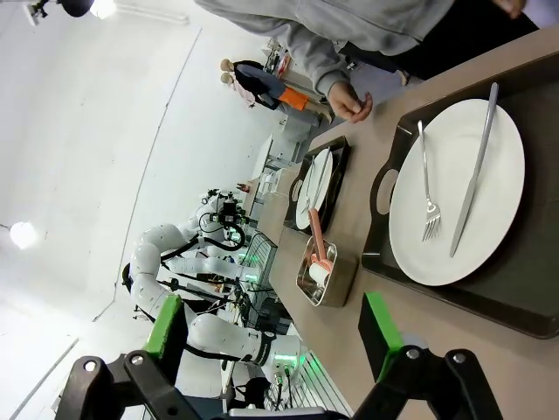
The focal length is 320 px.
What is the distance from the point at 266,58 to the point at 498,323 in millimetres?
5008

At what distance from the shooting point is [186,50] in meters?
4.096

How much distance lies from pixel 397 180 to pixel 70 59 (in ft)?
16.236

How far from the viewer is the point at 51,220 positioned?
3.808m

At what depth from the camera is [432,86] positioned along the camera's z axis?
1.649ft

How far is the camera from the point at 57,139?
3.662 m

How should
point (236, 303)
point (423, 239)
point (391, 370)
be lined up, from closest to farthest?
point (391, 370) < point (423, 239) < point (236, 303)

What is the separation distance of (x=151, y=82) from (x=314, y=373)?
14.354ft

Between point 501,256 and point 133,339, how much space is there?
4566mm

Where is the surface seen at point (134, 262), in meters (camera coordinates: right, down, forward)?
(-0.516, 0.163, 1.029)

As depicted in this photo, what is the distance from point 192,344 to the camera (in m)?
0.946

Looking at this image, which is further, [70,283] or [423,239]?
[70,283]

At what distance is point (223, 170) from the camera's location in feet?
15.215

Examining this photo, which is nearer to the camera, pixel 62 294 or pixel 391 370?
pixel 391 370

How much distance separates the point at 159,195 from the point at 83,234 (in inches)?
51.66

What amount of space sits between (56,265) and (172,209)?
6.747ft

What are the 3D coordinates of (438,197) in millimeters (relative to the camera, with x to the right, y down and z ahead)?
(223, -26, 411)

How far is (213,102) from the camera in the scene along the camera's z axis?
4381mm

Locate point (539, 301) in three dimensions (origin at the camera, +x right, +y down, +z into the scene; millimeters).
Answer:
(245, 81, 222)

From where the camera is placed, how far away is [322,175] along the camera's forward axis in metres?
0.918

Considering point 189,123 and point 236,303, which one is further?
point 189,123

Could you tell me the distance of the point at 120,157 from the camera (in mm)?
4060

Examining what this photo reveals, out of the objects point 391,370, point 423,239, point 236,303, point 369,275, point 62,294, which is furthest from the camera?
point 62,294
